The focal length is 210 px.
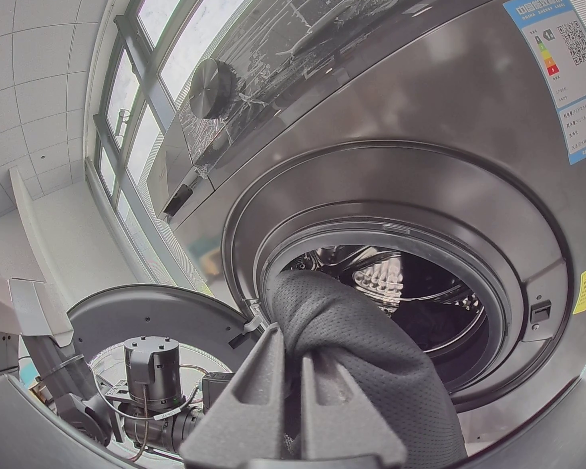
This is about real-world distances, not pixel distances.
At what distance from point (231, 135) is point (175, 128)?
11.9 cm

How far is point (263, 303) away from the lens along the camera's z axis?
328 mm

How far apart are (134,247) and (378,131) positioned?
4.034 meters

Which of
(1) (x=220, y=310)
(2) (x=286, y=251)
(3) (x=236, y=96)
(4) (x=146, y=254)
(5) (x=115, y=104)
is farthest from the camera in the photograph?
(4) (x=146, y=254)

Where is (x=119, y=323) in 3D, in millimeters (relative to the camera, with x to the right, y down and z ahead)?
(-263, 143, 249)

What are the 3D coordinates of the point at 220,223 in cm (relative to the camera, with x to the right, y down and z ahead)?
(-9.7, -1.4, 27.1)

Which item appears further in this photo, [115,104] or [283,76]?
[115,104]

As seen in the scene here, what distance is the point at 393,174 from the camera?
143 millimetres

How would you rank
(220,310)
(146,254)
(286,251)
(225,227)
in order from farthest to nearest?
(146,254) > (220,310) > (225,227) > (286,251)

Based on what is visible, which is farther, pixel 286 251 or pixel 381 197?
pixel 286 251

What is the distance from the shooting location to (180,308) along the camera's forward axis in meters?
0.291

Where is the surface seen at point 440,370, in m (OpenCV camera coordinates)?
(0.223, 0.212, 0.246)

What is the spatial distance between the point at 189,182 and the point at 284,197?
0.471 feet

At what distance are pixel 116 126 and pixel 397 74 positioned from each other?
2636 millimetres

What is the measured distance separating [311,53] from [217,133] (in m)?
0.119

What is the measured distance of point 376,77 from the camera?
10.8cm

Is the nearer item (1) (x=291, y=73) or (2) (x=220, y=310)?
(1) (x=291, y=73)

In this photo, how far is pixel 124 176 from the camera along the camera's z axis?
2166mm

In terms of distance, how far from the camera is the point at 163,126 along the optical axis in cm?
118.2

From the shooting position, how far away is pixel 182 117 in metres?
0.216

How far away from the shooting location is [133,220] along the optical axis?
8.428ft

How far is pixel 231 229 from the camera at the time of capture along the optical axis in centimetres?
26.9

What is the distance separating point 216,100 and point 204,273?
32.4 centimetres
